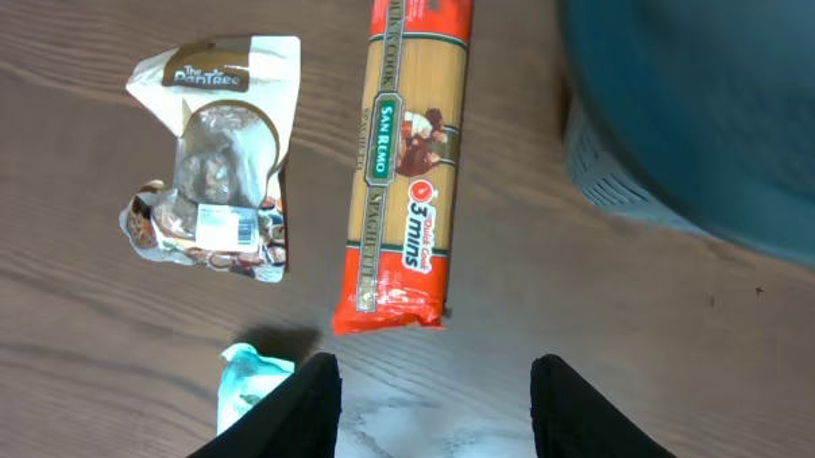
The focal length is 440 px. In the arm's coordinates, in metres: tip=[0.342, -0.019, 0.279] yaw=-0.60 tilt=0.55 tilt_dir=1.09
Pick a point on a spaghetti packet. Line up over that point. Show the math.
Spaghetti packet: at (397, 253)
Going straight down, the gripper lands at: (457, 292)
Error right in the picture ≈ -0.049 m
Error up in the picture ≈ 0.032 m
Picture right, in the arm's axes = (cos(yaw), sin(yaw)) = (cos(-0.60), sin(-0.60)) = (0.825, -0.565)
Picture up, in the arm's axes = (-sin(yaw), cos(yaw)) = (0.565, 0.825)
Move = error right · picture right + error up · picture up = -0.049 · (0.825, -0.565) + 0.032 · (0.565, 0.825) = (-0.022, 0.054) m
Target = tip + move = (0.342, -0.019) + (-0.022, 0.054) = (0.320, 0.035) m
Distance to move = √((-0.022)² + 0.054²) = 0.058 m
Lined up before moving (within 0.02 m)? 0.058 ≥ 0.02, so no
